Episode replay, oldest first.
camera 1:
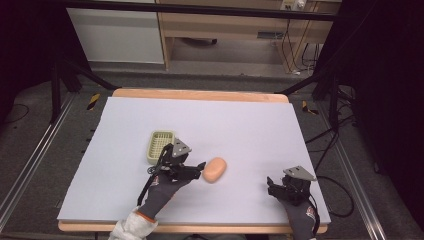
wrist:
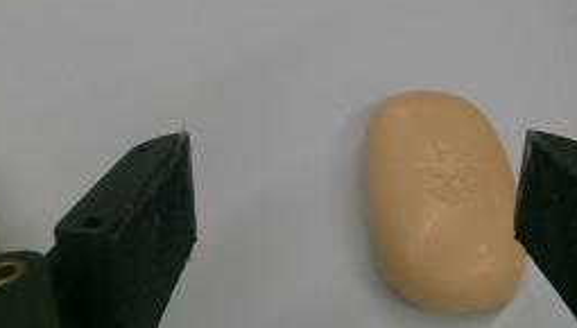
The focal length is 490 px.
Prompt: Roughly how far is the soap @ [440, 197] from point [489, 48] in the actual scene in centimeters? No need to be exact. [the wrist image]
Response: ~11 centimeters

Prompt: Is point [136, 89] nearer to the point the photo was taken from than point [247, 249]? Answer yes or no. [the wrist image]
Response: No

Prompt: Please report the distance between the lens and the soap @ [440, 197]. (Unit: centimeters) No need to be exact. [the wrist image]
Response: ~17 centimeters

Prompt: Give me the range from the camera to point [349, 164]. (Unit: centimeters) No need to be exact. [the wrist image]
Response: ~21 centimeters

